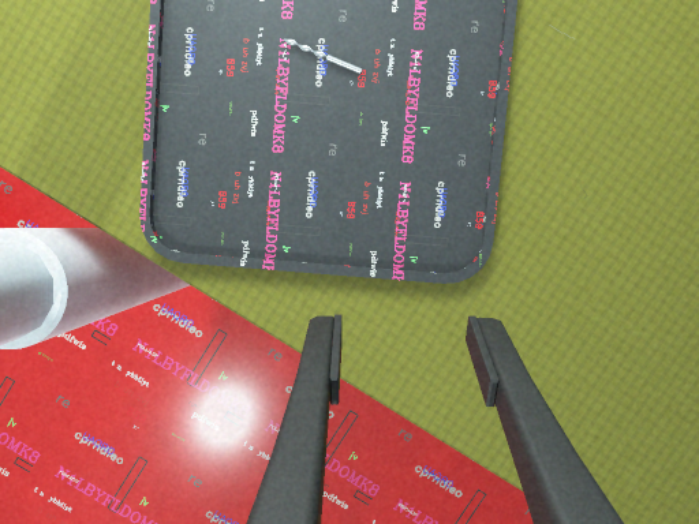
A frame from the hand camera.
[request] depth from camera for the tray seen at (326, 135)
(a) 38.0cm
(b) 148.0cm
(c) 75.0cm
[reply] (a)
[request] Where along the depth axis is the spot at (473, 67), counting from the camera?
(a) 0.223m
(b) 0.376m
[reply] (b)
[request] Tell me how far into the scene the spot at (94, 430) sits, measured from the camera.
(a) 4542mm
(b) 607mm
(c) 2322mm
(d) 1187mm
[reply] (d)
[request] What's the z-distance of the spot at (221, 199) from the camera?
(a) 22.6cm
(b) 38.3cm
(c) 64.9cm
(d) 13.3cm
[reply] (b)
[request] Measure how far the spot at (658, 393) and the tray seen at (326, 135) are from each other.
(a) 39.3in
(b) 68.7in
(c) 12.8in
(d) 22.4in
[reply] (c)
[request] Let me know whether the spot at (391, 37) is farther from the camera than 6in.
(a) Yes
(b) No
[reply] (a)
